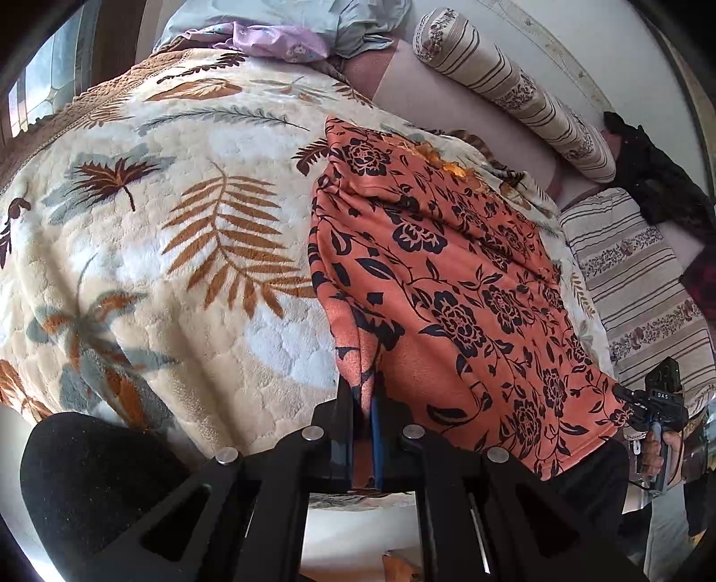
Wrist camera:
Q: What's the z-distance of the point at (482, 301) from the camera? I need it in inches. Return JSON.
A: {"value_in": 11.5}
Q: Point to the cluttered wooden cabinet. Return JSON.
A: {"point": null}
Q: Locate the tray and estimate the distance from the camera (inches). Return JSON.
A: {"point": null, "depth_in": null}
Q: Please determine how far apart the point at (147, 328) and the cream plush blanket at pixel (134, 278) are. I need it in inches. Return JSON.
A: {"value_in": 1.9}
